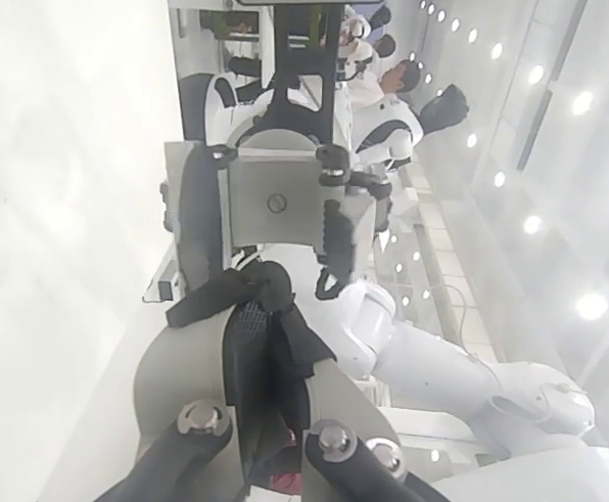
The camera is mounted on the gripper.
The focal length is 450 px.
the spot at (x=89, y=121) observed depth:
45.8 centimeters
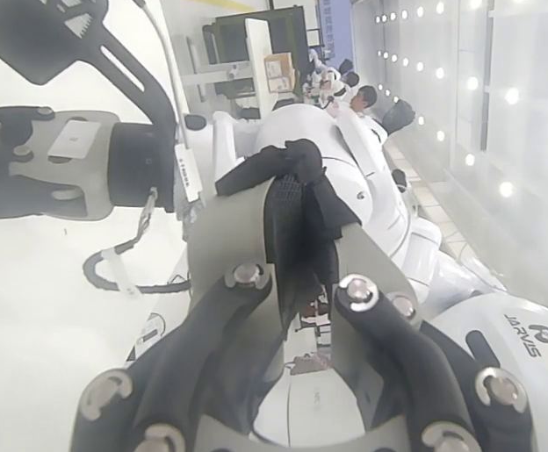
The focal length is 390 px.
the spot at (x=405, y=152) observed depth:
671.4 centimeters
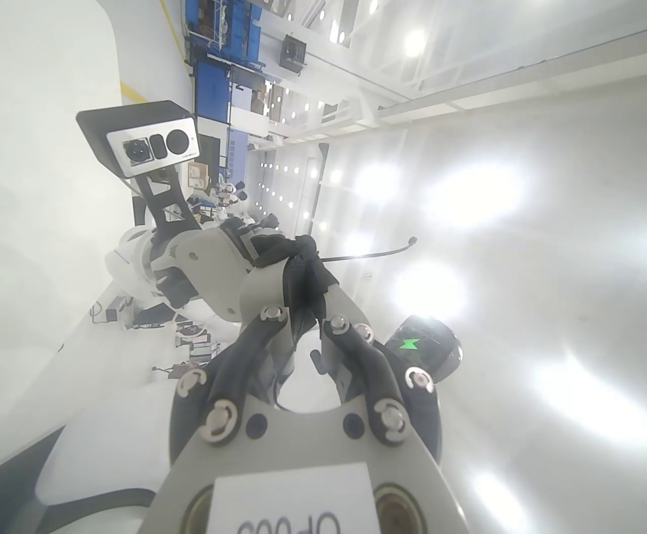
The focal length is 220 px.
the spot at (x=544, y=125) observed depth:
324.8 centimeters
